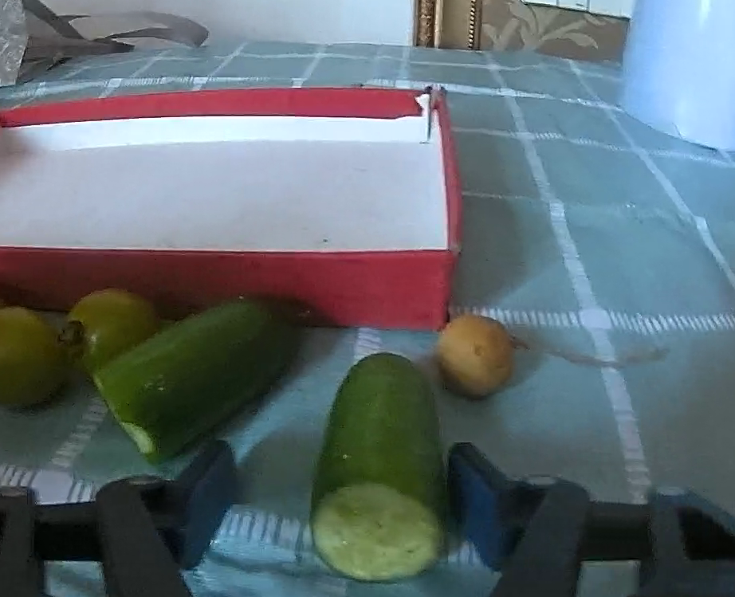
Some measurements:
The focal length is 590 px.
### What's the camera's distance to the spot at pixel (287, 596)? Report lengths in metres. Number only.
0.135

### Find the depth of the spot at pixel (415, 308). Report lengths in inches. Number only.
8.4

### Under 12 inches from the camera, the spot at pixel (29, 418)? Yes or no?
Yes

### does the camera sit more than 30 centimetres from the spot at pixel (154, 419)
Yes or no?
No

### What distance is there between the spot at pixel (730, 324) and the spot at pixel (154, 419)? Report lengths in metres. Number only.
0.236

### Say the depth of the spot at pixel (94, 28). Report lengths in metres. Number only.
0.652

